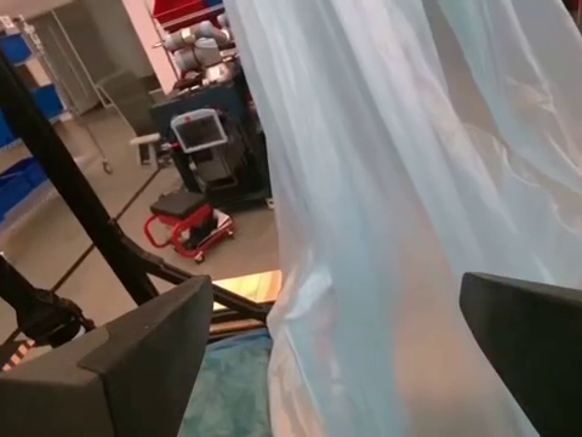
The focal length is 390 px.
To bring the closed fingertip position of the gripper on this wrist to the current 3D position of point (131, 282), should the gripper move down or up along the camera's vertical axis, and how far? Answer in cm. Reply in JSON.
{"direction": "down", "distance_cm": 8.9}

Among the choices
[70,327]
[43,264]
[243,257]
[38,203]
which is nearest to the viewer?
[70,327]

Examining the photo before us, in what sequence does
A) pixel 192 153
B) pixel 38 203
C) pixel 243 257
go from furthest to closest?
pixel 38 203 > pixel 192 153 > pixel 243 257

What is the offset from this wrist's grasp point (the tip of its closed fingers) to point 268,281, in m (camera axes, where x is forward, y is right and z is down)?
(0.746, -0.061, 0.117)

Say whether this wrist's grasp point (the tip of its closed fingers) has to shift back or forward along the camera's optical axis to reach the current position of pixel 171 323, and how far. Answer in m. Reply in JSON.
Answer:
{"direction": "back", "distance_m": 0.028}

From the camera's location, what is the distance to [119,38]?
4729 mm

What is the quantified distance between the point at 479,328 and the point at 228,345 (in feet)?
2.102

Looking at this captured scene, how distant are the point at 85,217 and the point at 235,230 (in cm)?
199.8

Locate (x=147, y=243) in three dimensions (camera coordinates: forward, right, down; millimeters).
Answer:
(2809, -1025, 178)

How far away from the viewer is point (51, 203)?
4139 mm

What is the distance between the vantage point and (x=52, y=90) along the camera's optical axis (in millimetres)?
4000

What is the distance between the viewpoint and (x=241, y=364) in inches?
25.40

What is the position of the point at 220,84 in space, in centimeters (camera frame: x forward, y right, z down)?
(226.2, -40.7, -77.1)

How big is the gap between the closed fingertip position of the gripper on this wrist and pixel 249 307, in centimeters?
59.5

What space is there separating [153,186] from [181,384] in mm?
3820

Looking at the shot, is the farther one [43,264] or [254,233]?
[43,264]

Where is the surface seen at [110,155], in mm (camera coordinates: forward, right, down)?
(4799, -2193, -760)

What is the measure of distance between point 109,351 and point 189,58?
250.9 centimetres

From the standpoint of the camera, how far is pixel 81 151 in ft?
15.187

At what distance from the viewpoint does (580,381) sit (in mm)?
67

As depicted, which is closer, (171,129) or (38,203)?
(171,129)

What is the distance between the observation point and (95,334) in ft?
0.232

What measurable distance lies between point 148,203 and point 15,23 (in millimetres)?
2076

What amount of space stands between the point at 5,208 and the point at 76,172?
3556mm

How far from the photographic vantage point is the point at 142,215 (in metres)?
3.238

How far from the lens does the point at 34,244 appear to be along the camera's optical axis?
3.466 meters
